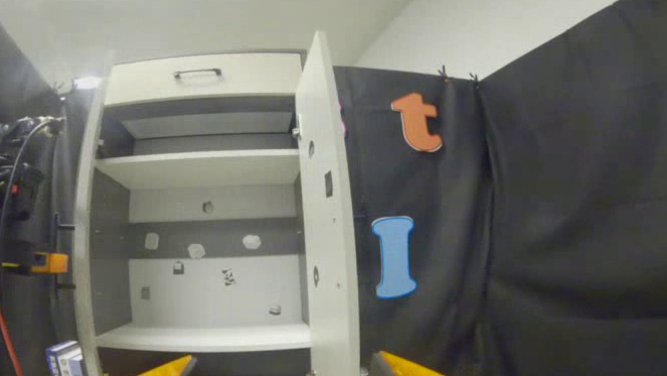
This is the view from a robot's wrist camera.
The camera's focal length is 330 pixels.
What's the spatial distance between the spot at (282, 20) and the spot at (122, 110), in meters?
1.850 m
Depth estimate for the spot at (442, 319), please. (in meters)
0.950 m
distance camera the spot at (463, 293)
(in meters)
0.983 m
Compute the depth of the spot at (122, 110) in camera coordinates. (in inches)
24.4 in
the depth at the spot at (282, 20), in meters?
2.044 m
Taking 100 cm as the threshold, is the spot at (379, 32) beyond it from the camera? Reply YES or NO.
YES
